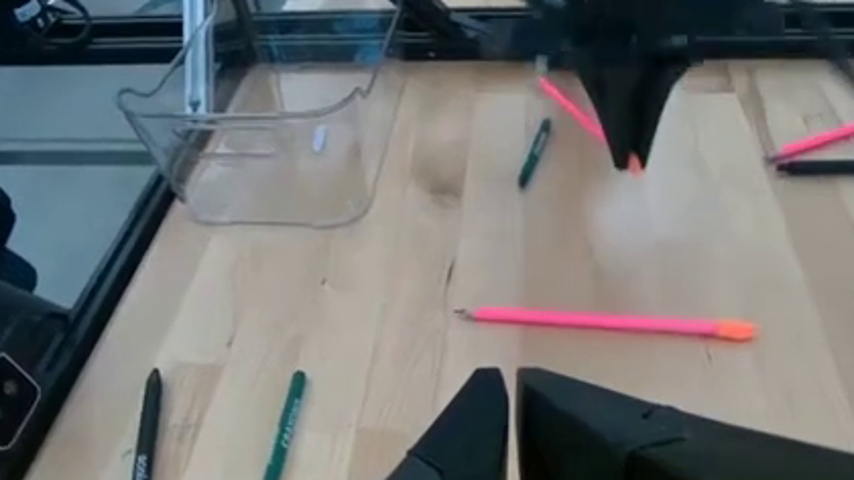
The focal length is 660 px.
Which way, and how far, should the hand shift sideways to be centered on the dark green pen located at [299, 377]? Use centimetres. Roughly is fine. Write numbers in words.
left by eleven centimetres

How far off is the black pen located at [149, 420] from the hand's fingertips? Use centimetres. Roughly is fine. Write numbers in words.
thirty-five centimetres

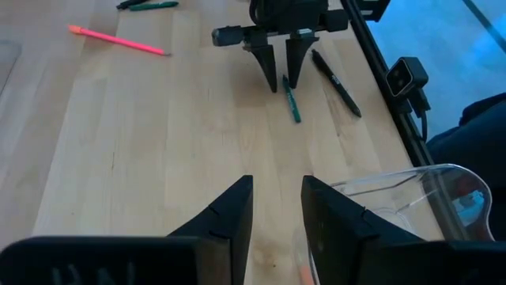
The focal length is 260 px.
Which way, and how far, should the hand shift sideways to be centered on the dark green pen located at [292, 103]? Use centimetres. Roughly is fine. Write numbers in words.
right by five centimetres

